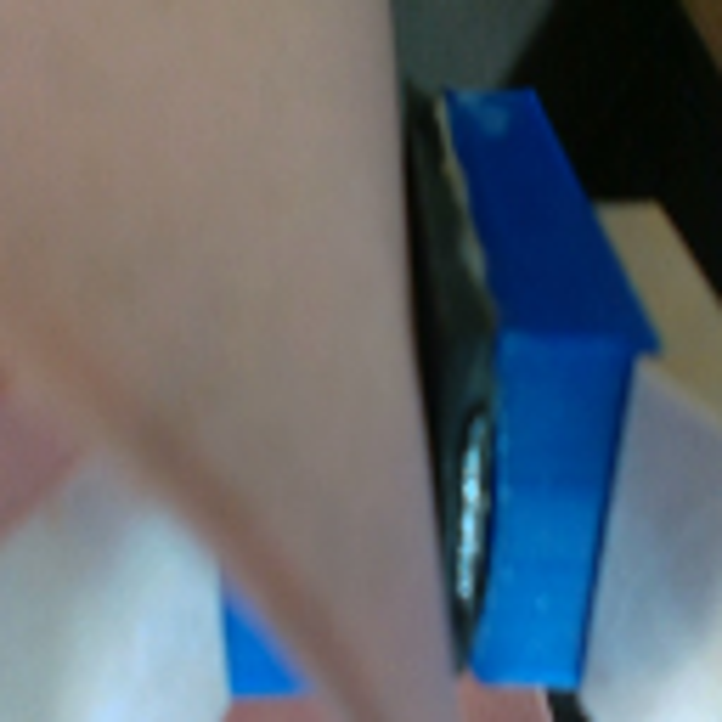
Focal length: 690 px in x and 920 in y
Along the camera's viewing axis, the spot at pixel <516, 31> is 31 cm out.
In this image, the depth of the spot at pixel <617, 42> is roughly 30 cm.
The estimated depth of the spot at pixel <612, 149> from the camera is 30 cm.
